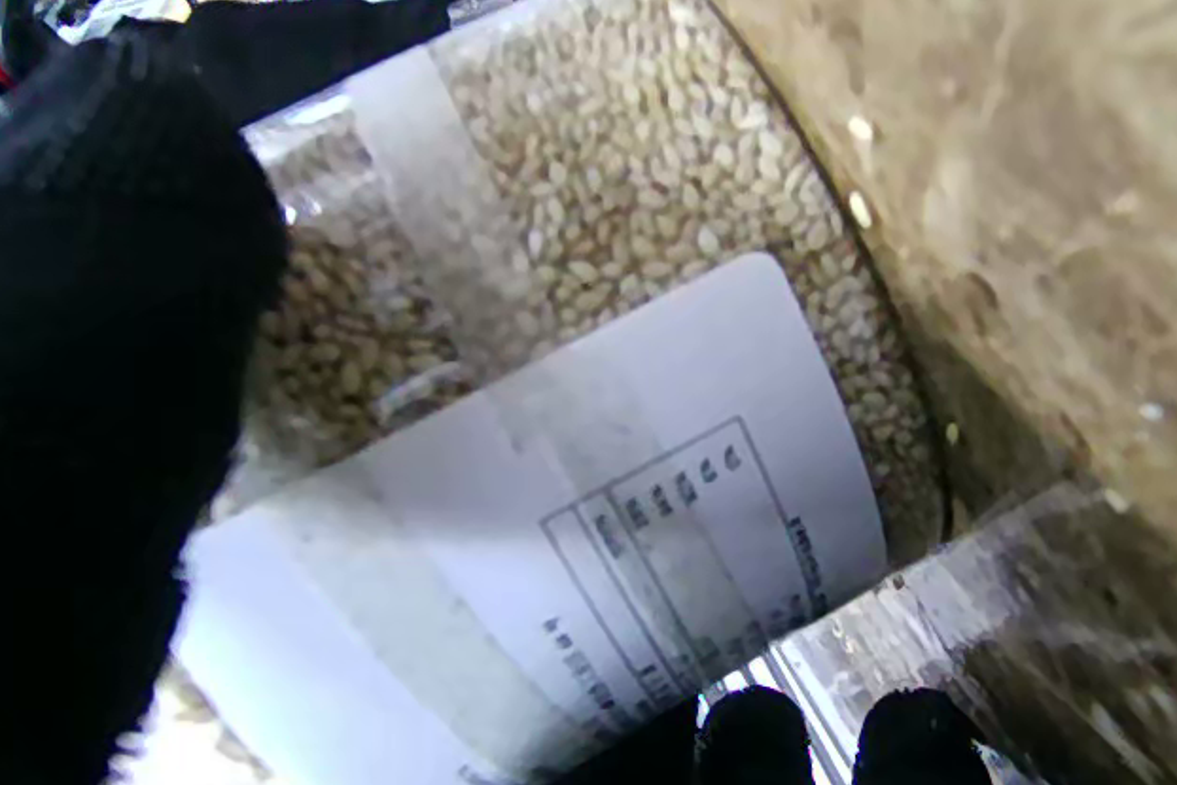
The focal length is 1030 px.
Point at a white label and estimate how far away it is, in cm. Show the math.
Pixel: (506, 579)
Opposite edges: (233, 727), (844, 417)
Apparent size = sqrt((844 - 233)^2 + (727 - 417)^2) = 685 px
Actual size: about 6.1 cm
Depth = focal length * actual size / apparent size = 1030 * 6.1 / 685 = 9.2 cm
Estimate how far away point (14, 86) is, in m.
0.24
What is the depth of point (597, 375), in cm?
8.9
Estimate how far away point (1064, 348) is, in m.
0.07
